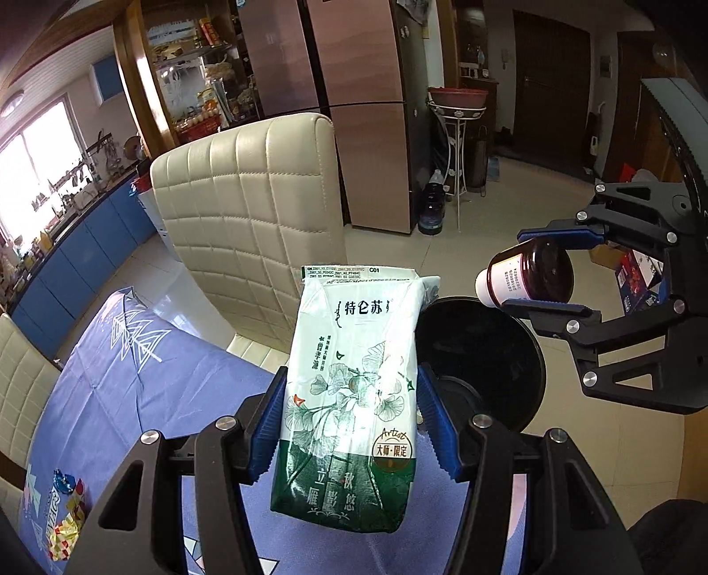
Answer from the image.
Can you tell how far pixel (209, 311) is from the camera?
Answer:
141.7 cm
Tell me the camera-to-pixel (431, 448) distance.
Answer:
19.5 cm
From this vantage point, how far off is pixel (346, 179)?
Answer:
139.5 cm
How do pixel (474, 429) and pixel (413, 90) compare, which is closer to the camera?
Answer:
pixel (474, 429)
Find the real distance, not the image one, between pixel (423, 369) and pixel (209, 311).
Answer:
157.1 cm
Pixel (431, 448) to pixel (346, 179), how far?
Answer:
144.0 cm
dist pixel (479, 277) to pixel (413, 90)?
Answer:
136.0 cm
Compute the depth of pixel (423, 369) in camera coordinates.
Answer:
10.4 cm
